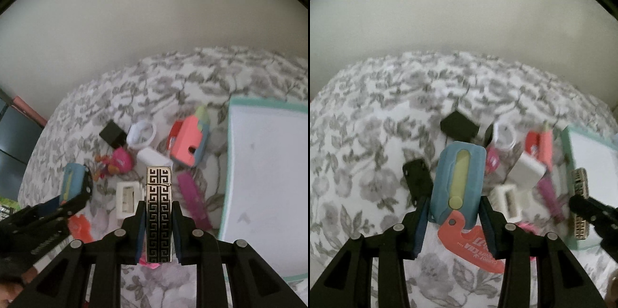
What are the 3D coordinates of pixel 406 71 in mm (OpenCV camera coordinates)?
(-159, -240, 346)

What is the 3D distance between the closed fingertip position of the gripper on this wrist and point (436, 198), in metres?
0.027

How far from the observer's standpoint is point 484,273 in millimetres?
145

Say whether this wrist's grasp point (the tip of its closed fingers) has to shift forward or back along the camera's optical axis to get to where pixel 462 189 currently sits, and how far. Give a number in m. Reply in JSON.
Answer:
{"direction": "back", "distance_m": 0.019}

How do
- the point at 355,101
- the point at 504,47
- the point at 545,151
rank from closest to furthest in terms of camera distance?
1. the point at 545,151
2. the point at 355,101
3. the point at 504,47

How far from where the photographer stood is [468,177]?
0.112 meters

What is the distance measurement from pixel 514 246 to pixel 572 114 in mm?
379

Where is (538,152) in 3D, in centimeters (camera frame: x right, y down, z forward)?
(11.9, -0.3, 21.2)

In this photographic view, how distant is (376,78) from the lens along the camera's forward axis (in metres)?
0.339

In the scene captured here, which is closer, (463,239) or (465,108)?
(463,239)

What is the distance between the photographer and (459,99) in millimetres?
285

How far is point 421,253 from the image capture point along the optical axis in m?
0.154

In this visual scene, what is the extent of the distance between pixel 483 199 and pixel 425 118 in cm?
20.0

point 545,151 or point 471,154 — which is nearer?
point 471,154

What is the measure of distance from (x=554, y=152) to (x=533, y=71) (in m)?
0.296

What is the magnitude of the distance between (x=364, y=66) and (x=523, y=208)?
67.5cm

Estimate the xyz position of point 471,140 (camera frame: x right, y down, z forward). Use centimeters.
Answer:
(1.1, -2.1, 22.3)

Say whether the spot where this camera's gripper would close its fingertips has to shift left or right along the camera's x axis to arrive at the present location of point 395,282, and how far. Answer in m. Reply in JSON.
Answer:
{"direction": "left", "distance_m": 0.016}

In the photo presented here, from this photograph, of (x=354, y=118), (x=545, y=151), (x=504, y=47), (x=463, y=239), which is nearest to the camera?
(x=463, y=239)

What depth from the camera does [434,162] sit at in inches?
8.59

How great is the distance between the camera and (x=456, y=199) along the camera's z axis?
4.08 inches

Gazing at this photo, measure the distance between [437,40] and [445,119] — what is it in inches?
15.91

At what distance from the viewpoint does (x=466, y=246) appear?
9.6 centimetres

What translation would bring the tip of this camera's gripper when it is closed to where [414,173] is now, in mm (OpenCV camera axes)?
(-54, -17, 55)

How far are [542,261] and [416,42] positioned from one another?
0.637 m

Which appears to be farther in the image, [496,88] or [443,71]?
[443,71]

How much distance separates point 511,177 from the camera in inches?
7.83
